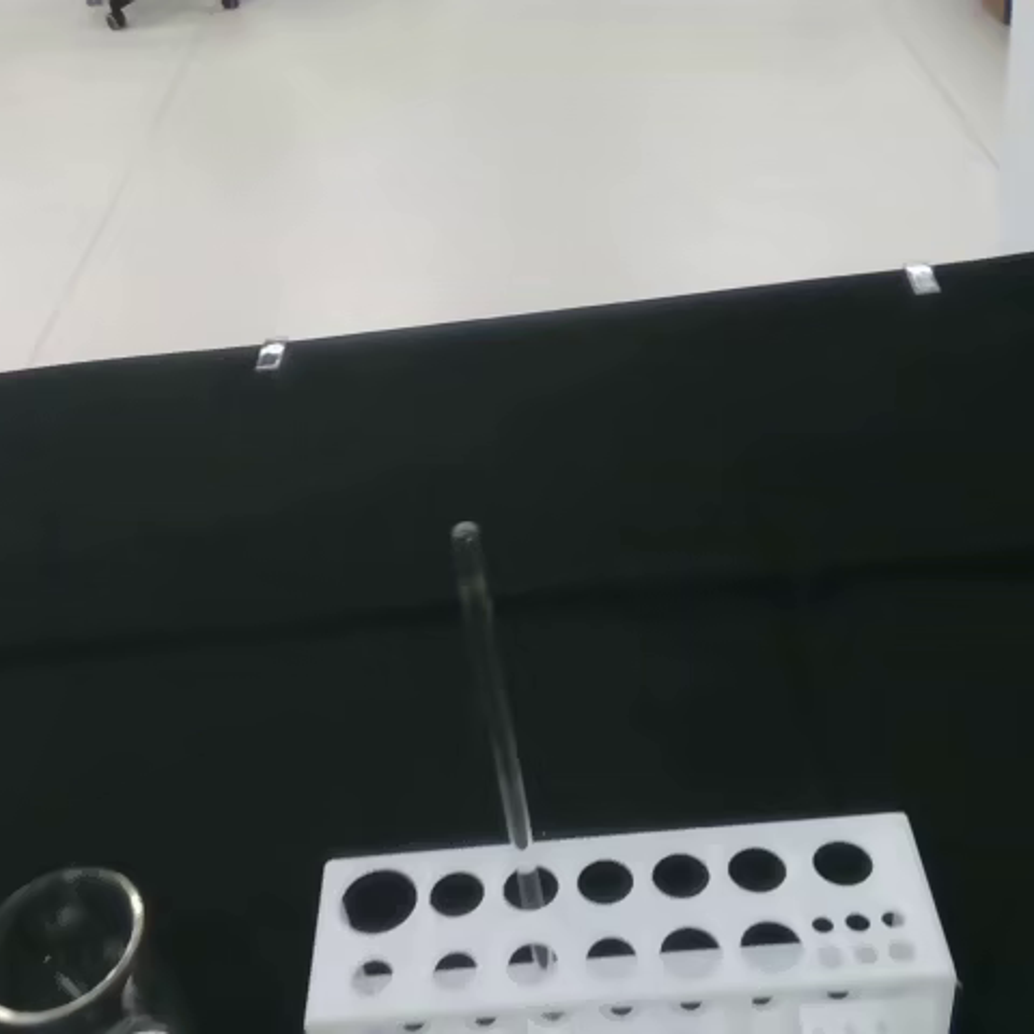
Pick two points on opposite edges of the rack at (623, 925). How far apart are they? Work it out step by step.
Real size ≈ 22.8 cm
Edges: (317, 923), (940, 923)
Apparent size = 940 - 317 = 623 px
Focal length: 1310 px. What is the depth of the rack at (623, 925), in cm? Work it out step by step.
Depth = focal length · real size / apparent size = 1310 · 22.8 / 623 = 47.9 cm
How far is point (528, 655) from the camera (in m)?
0.730
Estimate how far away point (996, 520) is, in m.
0.772
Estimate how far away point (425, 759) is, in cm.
68.0
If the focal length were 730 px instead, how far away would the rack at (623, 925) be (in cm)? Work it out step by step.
Depth = focal length · real size / apparent size = 730 · 22.8 / 623 = 26.7 cm
